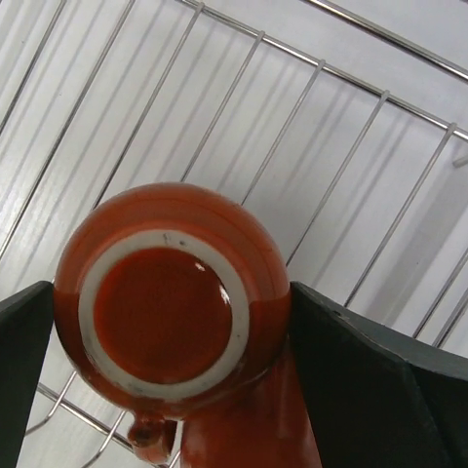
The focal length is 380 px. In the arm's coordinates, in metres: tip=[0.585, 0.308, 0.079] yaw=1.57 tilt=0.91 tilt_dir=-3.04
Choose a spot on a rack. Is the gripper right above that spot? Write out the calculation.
Rack: pixel (458, 287)
Spot straight below the gripper: (168, 289)
Offset right in the image ≈ 0.132 m
Offset up in the image ≈ -0.002 m
Image right, in the arm's axes = (cos(yaw), sin(yaw)) = (cos(1.57), sin(1.57)) = (0.001, 1.000)
Image up, in the arm's axes = (-sin(yaw), cos(yaw)) = (-1.000, 0.001)
Move = offset right · image right + offset up · image up = 0.132 · (0.001, 1.000) + (-0.002) · (-1.000, 0.001) = (0.002, 0.132) m
New position = tip + move = (0.585, 0.308) + (0.002, 0.132) = (0.587, 0.440) m
Length of the move = √(0.002² + 0.132²) = 0.132 m
Lined up (within 0.02 m)? 0.132 ≥ 0.02, so no
